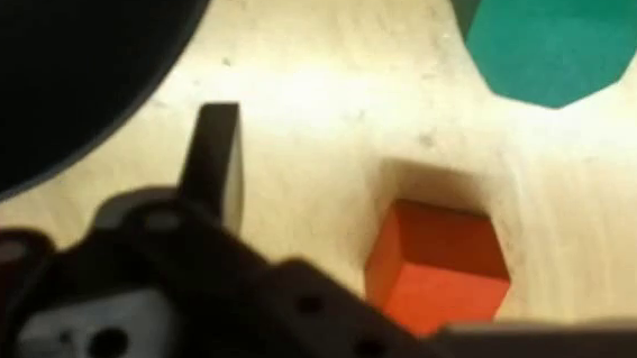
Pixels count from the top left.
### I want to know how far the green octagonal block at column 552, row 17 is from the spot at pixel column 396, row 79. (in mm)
57 millimeters.

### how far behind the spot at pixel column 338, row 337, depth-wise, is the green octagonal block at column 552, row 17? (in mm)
91 millimeters.

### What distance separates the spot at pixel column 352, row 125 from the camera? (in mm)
234 millimeters.

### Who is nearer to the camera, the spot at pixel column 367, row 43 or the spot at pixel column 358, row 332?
The spot at pixel column 358, row 332.

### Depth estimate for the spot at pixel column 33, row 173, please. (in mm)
160 millimeters.

